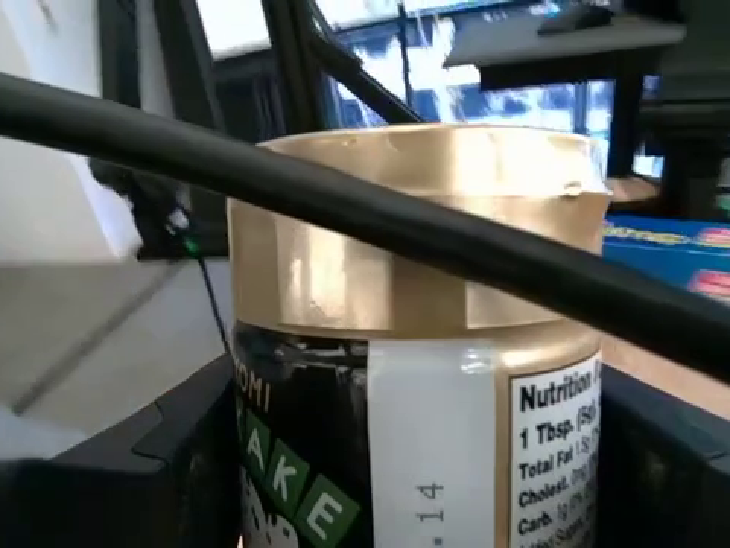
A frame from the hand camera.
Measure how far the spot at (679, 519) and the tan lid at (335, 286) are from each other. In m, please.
0.05 m

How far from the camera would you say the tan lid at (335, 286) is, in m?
0.07 m

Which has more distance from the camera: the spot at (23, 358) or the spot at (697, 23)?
the spot at (23, 358)

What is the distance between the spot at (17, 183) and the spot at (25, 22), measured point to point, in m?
0.83 m

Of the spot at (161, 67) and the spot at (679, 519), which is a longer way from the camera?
the spot at (161, 67)

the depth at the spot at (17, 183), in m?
2.65 m

